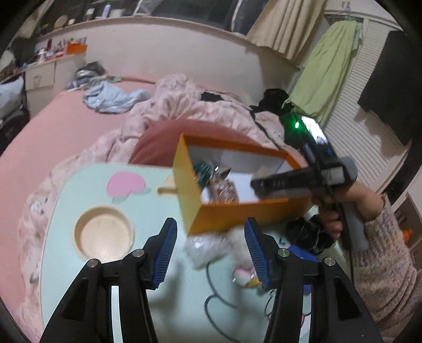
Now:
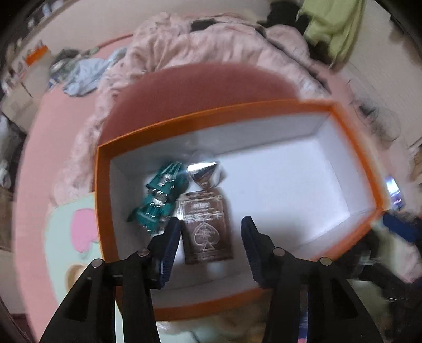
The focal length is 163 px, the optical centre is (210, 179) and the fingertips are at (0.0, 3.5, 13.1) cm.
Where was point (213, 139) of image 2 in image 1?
[228, 158]
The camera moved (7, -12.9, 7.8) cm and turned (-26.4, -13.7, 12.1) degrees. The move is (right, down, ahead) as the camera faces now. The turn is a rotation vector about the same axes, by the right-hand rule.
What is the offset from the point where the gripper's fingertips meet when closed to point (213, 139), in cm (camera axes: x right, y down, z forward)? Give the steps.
Match in image 1: (228, 158)
Lens distortion: small
Without the rotation = (228, 158) rotated by (26.4, 13.7, -12.1) degrees = (262, 56)
Shift in y = 56 − 139 = -83 px
Pixels from centre = 56 − 179 = -123 px
Depth = (focal length × move down − pixels from centre × move ahead) ÷ shift = (163 × (-12.9) − (-123) × 7.8) ÷ (-83) = (-2102.7 − (-959.4)) ÷ (-83) = -1143.3 ÷ (-83) = 13.8 cm
Right of the camera = (x − centre x) × depth ÷ focal length = (213 − 210) × 13.8 ÷ 163 = 0.3 cm
Down from the camera = (y − centre y) × depth ÷ focal length = (139 − 179) × 13.8 ÷ 163 = -3.4 cm
From the fingertips = (right, down, depth) − fingertips = (0.3, -3.4, 13.8) − (0.0, 3.5, 13.1) = (0.3, -6.9, 0.7) cm
Between the fingers? no
